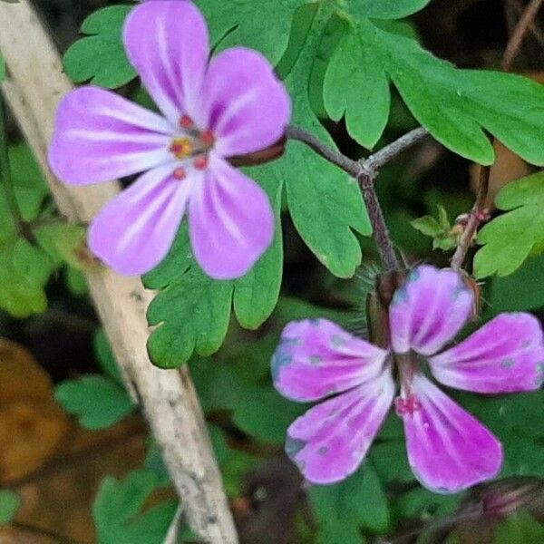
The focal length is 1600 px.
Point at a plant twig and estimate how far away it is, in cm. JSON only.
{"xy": [365, 179], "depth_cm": 11.0}
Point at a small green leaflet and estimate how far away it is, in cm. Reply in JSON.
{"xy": [207, 299], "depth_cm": 11.4}
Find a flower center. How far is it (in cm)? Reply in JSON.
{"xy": [191, 146], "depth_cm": 10.3}
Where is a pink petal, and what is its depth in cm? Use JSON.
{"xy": [228, 221], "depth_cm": 9.6}
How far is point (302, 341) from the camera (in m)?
0.102
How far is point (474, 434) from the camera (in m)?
0.106
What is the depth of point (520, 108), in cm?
11.1
